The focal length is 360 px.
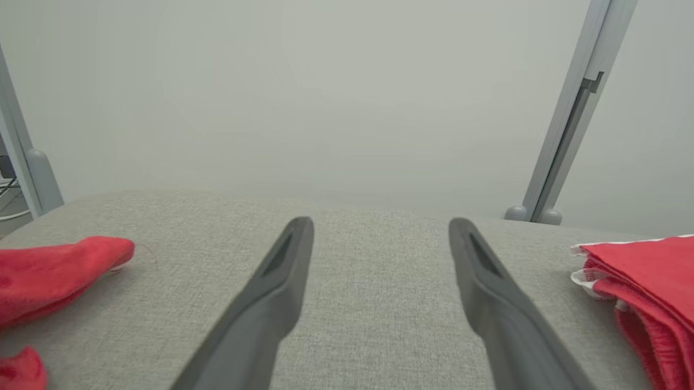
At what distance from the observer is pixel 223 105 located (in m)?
0.668

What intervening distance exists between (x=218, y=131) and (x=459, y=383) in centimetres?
62.6

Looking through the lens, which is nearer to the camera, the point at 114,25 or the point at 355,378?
the point at 355,378

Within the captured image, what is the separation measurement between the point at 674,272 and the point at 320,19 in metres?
0.560

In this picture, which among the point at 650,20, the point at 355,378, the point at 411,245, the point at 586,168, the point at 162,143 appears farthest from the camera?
the point at 162,143

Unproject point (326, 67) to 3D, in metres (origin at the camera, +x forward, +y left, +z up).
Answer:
(0.608, 0.032, 0.214)

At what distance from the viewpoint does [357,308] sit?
247 millimetres

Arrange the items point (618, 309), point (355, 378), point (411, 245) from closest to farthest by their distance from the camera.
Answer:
point (355, 378), point (618, 309), point (411, 245)

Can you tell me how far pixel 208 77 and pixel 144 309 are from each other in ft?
1.643

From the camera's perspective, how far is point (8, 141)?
772 millimetres

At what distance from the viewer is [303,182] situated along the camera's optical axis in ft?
2.348

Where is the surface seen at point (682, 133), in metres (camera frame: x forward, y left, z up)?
(0.549, -0.594, 0.111)

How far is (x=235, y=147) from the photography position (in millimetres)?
703

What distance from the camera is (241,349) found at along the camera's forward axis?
0.067 meters

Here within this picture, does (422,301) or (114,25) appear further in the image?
(114,25)

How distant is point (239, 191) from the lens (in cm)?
74.5

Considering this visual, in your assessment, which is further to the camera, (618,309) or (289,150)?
(289,150)

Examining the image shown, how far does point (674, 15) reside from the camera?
0.479 meters

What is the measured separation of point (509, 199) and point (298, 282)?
0.663 m

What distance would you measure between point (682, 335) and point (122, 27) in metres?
0.809

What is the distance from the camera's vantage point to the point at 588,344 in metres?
0.216

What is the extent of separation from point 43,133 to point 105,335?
2.375ft

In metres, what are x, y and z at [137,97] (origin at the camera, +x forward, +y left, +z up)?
(0.688, 0.375, 0.177)
